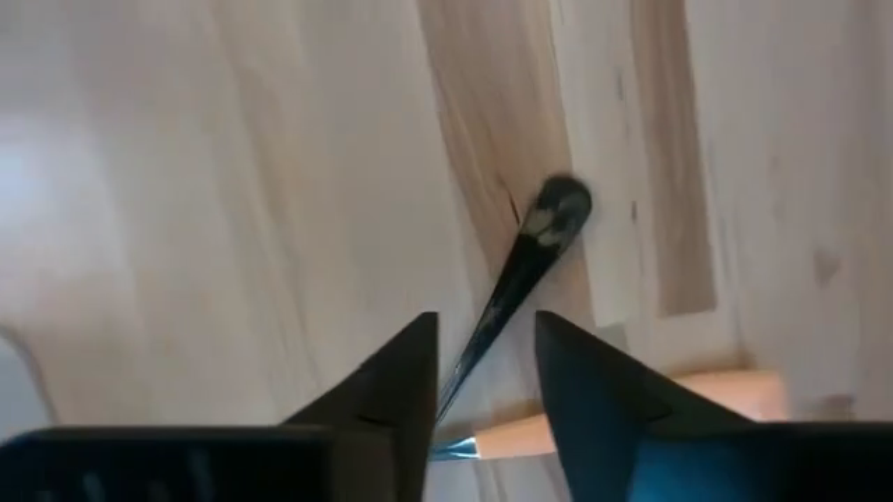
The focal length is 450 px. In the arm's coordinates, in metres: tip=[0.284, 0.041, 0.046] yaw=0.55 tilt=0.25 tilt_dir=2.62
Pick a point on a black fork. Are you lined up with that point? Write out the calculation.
Black fork: at (519, 272)
Spot straight below the gripper: (496, 286)
Gap right in the picture ~ 0.008 m
Gap up in the picture ~ 0.006 m
Picture right, in the arm's axes = (cos(yaw), sin(yaw)) = (cos(0.55), sin(0.55)) = (0.853, 0.523)
Picture up, in the arm's axes = (-sin(yaw), cos(yaw)) = (-0.523, 0.853)
Move = gap right * picture right + gap up * picture up = 0.008 * (0.853, 0.523) + 0.006 * (-0.523, 0.853) = (0.004, 0.009) m
New position = tip + move = (0.284, 0.041) + (0.004, 0.009) = (0.288, 0.050) m
Length of the move = sqrt(0.004**2 + 0.009**2) = 0.010 m
Lined up (within 0.02 m)? 0.010 < 0.02, so yes
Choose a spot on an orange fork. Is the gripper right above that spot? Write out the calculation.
Orange fork: at (747, 393)
Spot straight below the gripper: (496, 286)
Gap right in the picture ~ 0.088 m
Gap up in the picture ~ -0.036 m
Picture right, in the arm's axes = (cos(yaw), sin(yaw)) = (cos(0.55), sin(0.55)) = (0.853, 0.523)
Picture up, in the arm's axes = (-sin(yaw), cos(yaw)) = (-0.523, 0.853)
Move = gap right * picture right + gap up * picture up = 0.088 * (0.853, 0.523) + (-0.036) * (-0.523, 0.853) = (0.094, 0.015) m
New position = tip + move = (0.284, 0.041) + (0.094, 0.015) = (0.378, 0.056) m
Length of the move = sqrt(0.094**2 + 0.015**2) = 0.095 m
Lined up (within 0.02 m)? 0.095 >= 0.02, so no
